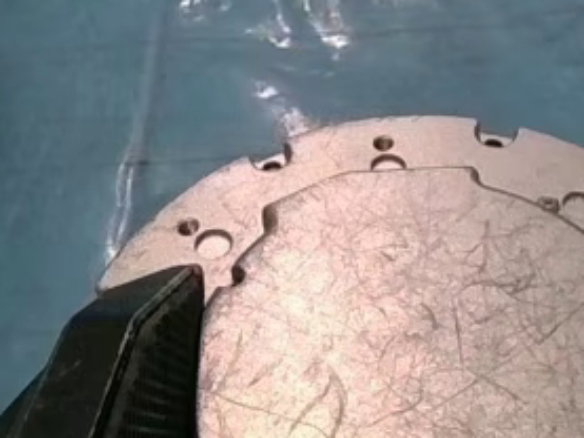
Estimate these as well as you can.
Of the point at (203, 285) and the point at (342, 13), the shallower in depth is the point at (203, 285).
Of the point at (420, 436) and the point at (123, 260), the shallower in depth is the point at (420, 436).
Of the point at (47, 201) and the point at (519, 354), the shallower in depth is the point at (519, 354).
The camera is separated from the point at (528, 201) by 4 inches.
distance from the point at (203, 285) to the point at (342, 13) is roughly 5 inches
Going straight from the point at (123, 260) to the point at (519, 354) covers 2 inches.
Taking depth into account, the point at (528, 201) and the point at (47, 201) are 4 inches apart.
